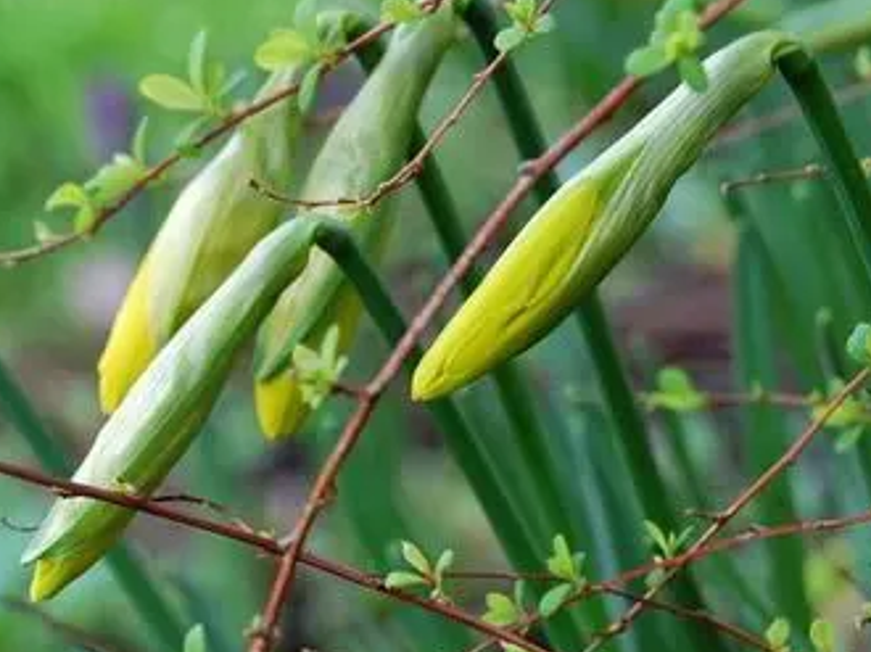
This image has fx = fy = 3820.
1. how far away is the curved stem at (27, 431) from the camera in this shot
60 cm.
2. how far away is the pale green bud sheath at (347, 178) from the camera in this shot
50 cm.
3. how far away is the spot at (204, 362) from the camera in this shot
48 cm.
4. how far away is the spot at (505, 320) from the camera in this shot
46 cm.
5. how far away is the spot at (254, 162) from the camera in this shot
52 cm.
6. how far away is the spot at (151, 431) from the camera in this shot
48 cm.
